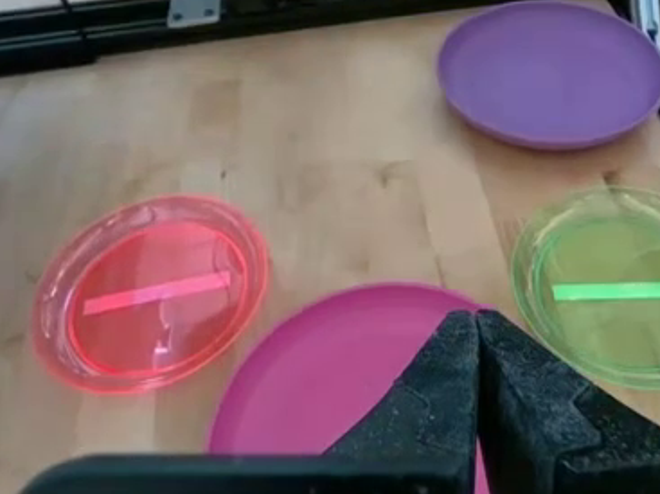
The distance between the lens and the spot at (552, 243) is 15.5 inches.
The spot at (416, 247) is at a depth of 16.2 inches.
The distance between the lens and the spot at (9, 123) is 22.4 inches.
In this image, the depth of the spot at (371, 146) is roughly 18.9 inches.
